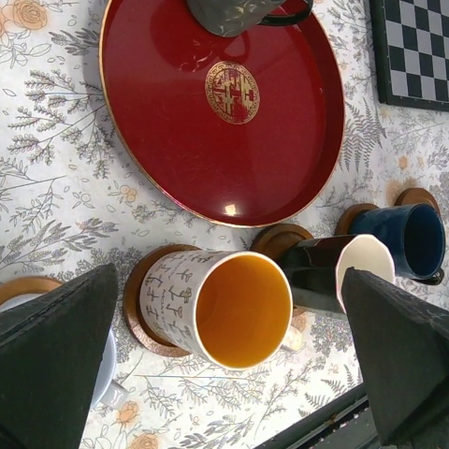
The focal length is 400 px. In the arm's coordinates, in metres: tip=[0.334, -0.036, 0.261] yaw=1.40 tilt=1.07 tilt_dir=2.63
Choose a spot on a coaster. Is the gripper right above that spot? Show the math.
Coaster: pixel (32, 284)
Where the gripper would land: (88, 273)
Error right in the picture ≈ -0.046 m
Error up in the picture ≈ -0.010 m
Picture right, in the arm's axes = (cos(yaw), sin(yaw)) = (cos(1.40), sin(1.40)) = (0.170, 0.985)
Picture up, in the arm's axes = (-sin(yaw), cos(yaw)) = (-0.985, 0.170)
Move = error right · picture right + error up · picture up = -0.046 · (0.170, 0.985) + (-0.010) · (-0.985, 0.170) = (0.002, -0.047) m
Goal = tip + move = (0.334, -0.036) + (0.002, -0.047) = (0.336, -0.083) m
Length of the move = √(0.002² + (-0.047)²) = 0.047 m
Lined up (within 0.02 m)? 0.047 ≥ 0.02, so no
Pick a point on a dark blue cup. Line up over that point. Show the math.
Dark blue cup: pixel (407, 226)
Where the gripper would land: (88, 273)
Error right in the picture ≈ 0.375 m
Error up in the picture ≈ 0.059 m
Picture right, in the arm's axes = (cos(yaw), sin(yaw)) = (cos(1.40), sin(1.40)) = (0.170, 0.985)
Picture up, in the arm's axes = (-sin(yaw), cos(yaw)) = (-0.985, 0.170)
Move = error right · picture right + error up · picture up = 0.375 · (0.170, 0.985) + 0.059 · (-0.985, 0.170) = (0.006, 0.379) m
Goal = tip + move = (0.334, -0.036) + (0.006, 0.379) = (0.340, 0.343) m
Length of the move = √(0.006² + 0.379²) = 0.379 m
Already lined up (within 0.02 m)? 0.379 ≥ 0.02, so no
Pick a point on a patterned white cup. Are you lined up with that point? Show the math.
Patterned white cup: pixel (216, 296)
Where the gripper would land: (88, 273)
Error right in the picture ≈ 0.110 m
Error up in the picture ≈ -0.023 m
Picture right, in the arm's axes = (cos(yaw), sin(yaw)) = (cos(1.40), sin(1.40)) = (0.170, 0.985)
Picture up, in the arm's axes = (-sin(yaw), cos(yaw)) = (-0.985, 0.170)
Move = error right · picture right + error up · picture up = 0.110 · (0.170, 0.985) + (-0.023) · (-0.985, 0.170) = (0.041, 0.104) m
Goal = tip + move = (0.334, -0.036) + (0.041, 0.104) = (0.375, 0.068) m
Length of the move = √(0.041² + 0.104²) = 0.112 m
Lined up (within 0.02 m)? 0.112 ≥ 0.02, so no
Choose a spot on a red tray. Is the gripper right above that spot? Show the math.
Red tray: pixel (227, 103)
Where the gripper would land: (88, 273)
Error right in the picture ≈ 0.137 m
Error up in the picture ≈ 0.185 m
Picture right, in the arm's axes = (cos(yaw), sin(yaw)) = (cos(1.40), sin(1.40)) = (0.170, 0.985)
Picture up, in the arm's axes = (-sin(yaw), cos(yaw)) = (-0.985, 0.170)
Move = error right · picture right + error up · picture up = 0.137 · (0.170, 0.985) + 0.185 · (-0.985, 0.170) = (-0.159, 0.166) m
Goal = tip + move = (0.334, -0.036) + (-0.159, 0.166) = (0.175, 0.130) m
Length of the move = √((-0.159)² + 0.166²) = 0.230 m
Lined up (within 0.02 m)? 0.230 ≥ 0.02, so no
